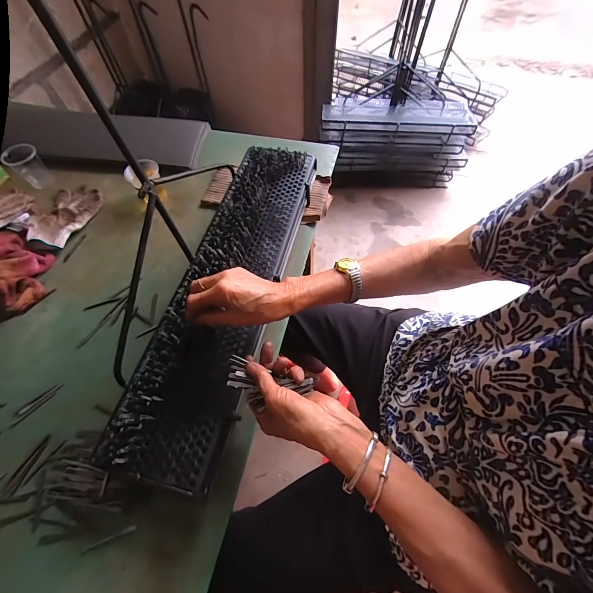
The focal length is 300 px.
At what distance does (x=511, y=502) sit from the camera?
23.9cm

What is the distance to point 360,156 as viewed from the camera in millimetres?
1391

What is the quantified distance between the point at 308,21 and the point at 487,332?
4.479 feet

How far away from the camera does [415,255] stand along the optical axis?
1.349 feet

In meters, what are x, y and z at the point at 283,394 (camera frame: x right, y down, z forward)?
(-0.013, 0.105, 0.321)

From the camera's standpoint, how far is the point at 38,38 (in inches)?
37.42

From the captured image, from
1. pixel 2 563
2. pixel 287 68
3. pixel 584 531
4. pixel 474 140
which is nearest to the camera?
pixel 584 531

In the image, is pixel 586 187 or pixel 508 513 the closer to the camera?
pixel 586 187

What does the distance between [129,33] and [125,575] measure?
5.925 feet

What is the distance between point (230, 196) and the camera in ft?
1.810

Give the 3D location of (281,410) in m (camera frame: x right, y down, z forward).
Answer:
(-0.015, 0.118, 0.309)

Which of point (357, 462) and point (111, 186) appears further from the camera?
point (111, 186)

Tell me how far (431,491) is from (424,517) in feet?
0.087

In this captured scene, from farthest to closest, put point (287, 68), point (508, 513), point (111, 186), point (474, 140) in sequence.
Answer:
point (474, 140) > point (287, 68) > point (111, 186) > point (508, 513)

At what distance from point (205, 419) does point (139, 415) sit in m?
0.079

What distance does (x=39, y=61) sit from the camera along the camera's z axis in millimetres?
1013

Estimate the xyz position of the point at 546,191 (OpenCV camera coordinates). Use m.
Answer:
(0.204, -0.086, 0.244)

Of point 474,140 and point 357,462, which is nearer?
point 357,462

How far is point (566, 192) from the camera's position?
8.72 inches

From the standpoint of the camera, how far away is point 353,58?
5.618 ft

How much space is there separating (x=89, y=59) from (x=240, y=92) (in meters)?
0.584

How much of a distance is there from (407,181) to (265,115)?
0.782 metres

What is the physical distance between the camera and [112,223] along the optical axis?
2.101 ft
